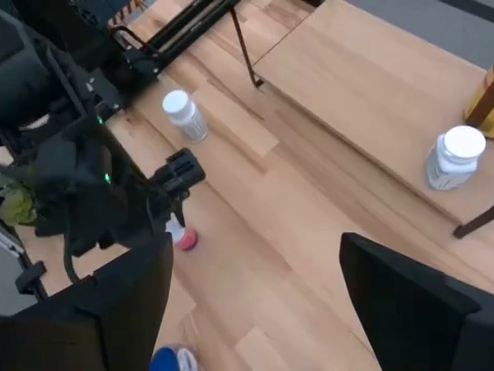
Operator: Camera distance of the white bottle at 452,161? In centimeters, please. Digits only.
Robot: 36.4
Operator: Compute the real length of the white bottle at 452,161. In centimeters, please. Digits only.
Robot: 8.4
